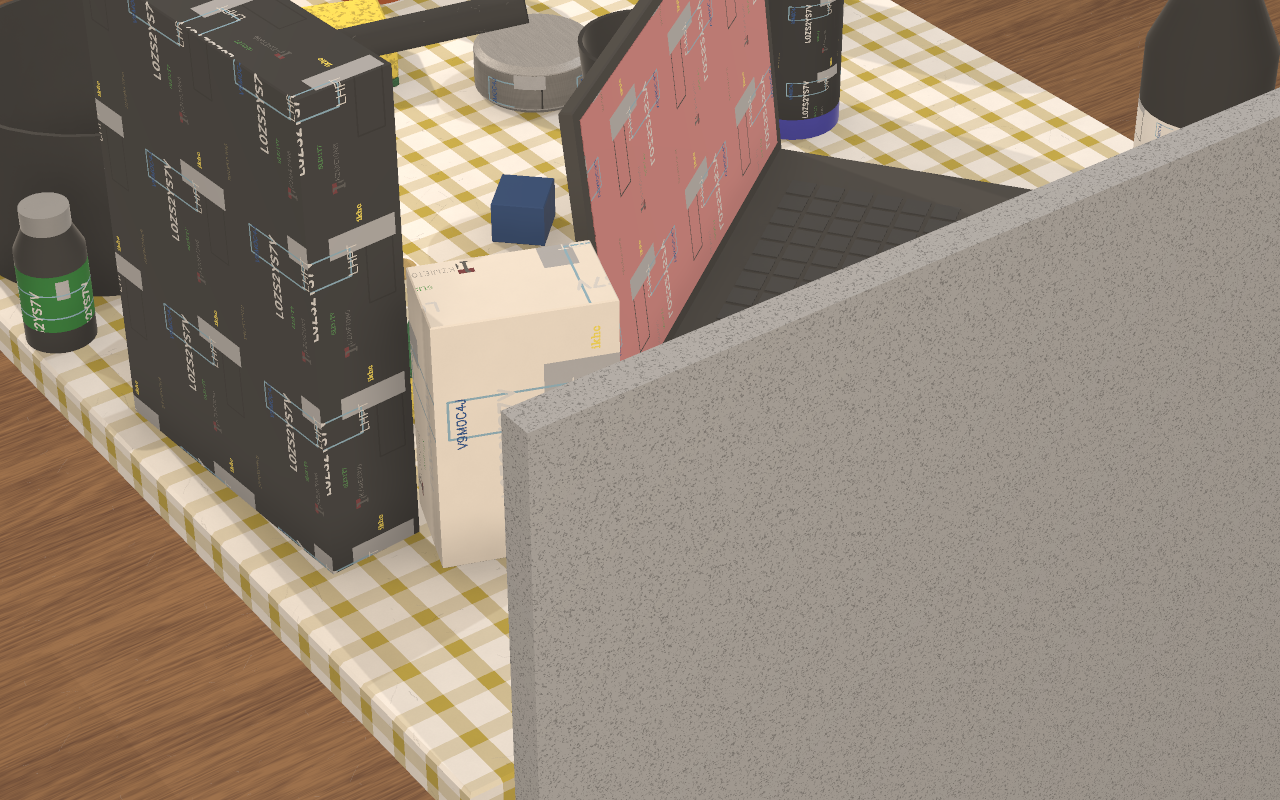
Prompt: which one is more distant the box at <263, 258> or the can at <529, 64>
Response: the can

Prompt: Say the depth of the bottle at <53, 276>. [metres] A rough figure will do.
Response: 1.7 meters

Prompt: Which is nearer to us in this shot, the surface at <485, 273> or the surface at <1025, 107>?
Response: the surface at <485, 273>

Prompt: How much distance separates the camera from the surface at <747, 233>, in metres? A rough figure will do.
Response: 1.8 meters

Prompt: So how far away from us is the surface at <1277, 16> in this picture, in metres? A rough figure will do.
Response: 3.6 meters

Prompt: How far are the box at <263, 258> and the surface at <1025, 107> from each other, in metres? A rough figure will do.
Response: 0.7 meters

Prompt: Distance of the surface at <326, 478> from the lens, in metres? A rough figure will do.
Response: 1.5 meters

